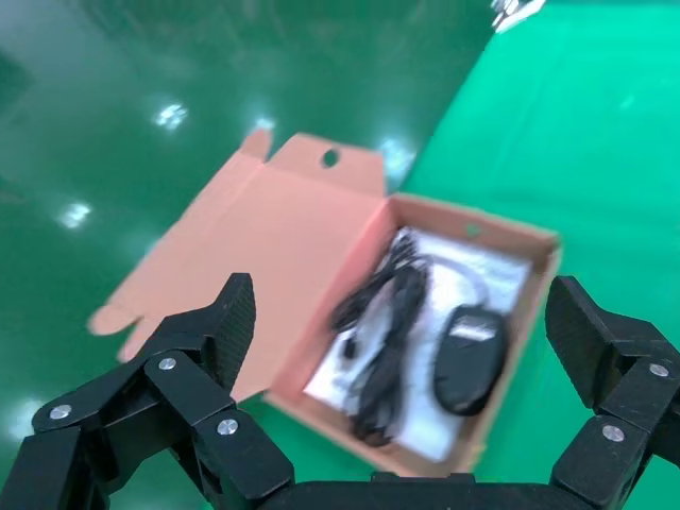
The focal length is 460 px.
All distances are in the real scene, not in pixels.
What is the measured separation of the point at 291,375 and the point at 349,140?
30.5cm

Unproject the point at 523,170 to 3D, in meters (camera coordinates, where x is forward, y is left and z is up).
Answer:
(0.456, -0.186, 0.086)

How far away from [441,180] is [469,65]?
19.1 centimetres

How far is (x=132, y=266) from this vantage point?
56.6 cm

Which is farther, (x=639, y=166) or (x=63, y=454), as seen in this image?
(x=639, y=166)

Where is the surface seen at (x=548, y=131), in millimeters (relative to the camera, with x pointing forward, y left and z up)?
(472, -220, 131)

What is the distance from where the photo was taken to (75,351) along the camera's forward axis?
527 millimetres

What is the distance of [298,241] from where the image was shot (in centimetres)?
48.5

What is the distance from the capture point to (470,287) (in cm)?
40.3

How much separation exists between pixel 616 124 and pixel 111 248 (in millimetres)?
598

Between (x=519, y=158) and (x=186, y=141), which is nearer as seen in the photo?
(x=519, y=158)

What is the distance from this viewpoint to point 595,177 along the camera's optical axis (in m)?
0.422

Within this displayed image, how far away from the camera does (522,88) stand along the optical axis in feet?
1.703

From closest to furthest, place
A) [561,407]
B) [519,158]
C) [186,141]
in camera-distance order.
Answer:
[561,407] → [519,158] → [186,141]

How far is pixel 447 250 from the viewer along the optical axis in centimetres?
42.7

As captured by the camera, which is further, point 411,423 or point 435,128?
point 435,128

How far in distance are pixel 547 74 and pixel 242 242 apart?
39.6cm

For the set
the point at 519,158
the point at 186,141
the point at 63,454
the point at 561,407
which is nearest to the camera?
the point at 63,454

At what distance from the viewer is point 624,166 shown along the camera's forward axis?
1.370 ft

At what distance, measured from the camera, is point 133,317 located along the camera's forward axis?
20.44 inches

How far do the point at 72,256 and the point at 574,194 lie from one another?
0.598 meters

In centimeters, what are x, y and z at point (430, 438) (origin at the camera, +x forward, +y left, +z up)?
(34.6, -7.0, -14.0)

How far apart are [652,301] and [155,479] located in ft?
1.499
